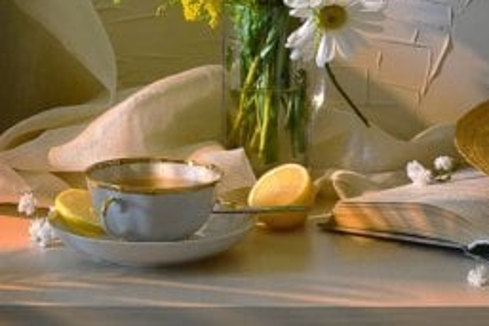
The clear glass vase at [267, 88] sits 1.7 m from the camera.
